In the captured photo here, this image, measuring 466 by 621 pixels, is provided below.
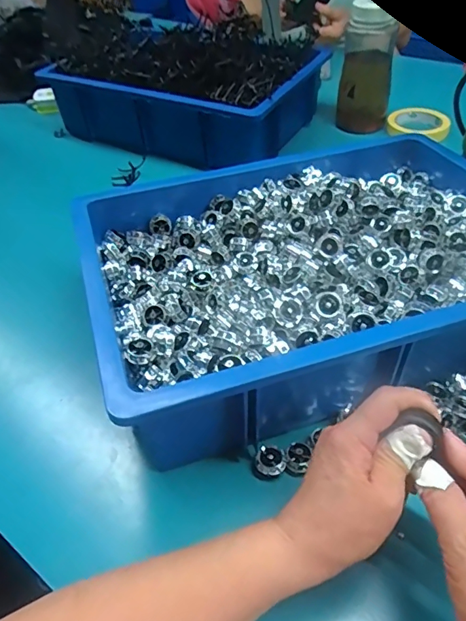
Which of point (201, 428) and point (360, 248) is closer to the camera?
point (201, 428)

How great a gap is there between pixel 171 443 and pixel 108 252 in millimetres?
226

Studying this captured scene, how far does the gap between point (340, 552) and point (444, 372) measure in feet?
0.735

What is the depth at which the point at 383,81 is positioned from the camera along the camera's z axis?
866mm

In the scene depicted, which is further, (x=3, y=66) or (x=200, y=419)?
(x=3, y=66)

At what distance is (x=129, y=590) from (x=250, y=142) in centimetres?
64.2

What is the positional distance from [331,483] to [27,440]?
28.7 centimetres

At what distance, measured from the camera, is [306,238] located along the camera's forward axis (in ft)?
1.642

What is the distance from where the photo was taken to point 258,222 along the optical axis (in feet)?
1.726

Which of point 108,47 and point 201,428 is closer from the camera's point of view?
point 201,428

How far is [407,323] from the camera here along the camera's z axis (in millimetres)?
357

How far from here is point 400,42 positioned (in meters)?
1.389

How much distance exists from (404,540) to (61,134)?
35.63 inches

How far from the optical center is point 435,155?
60.0cm

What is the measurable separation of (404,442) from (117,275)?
0.318 metres

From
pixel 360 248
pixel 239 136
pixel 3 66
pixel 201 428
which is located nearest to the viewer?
pixel 201 428

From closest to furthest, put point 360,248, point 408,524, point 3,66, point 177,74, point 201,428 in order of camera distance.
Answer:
point 408,524 → point 201,428 → point 360,248 → point 177,74 → point 3,66

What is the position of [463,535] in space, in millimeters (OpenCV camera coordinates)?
(122, 119, 250)

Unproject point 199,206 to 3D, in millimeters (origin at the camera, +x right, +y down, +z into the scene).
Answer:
(-41, -126, 572)

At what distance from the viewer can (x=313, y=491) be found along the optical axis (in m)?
0.288

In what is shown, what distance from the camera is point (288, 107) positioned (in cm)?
79.3

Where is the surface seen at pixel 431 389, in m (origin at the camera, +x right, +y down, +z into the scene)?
(0.180, 0.072, 0.428)

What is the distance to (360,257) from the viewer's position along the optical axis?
483mm
